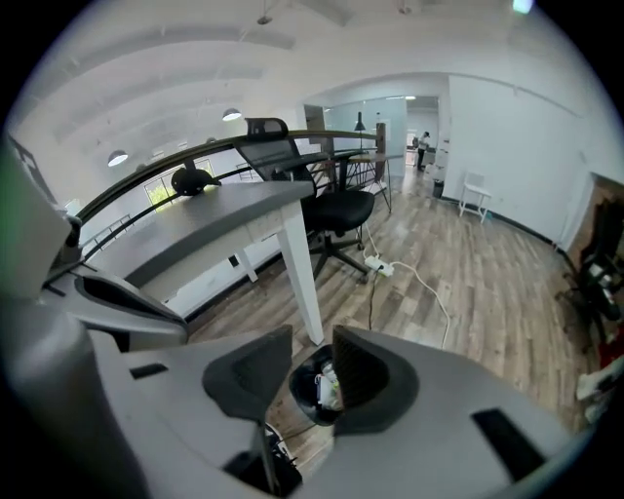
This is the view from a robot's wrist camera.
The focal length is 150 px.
Please tell me the depth of the trash at (325,387) as seen from the camera.
0.48 metres.
I'd like to know the distance between the chair at (331,211) and pixel (351,252).
0.61 metres.
So how far away from us is pixel (351,252) in this picture?
1.26 metres.
between the chair at (331,211) and pixel (373,215) which is further from camera
Pixel (373,215).
Estimate how far from the lens pixel (253,236) is.
0.25 metres.
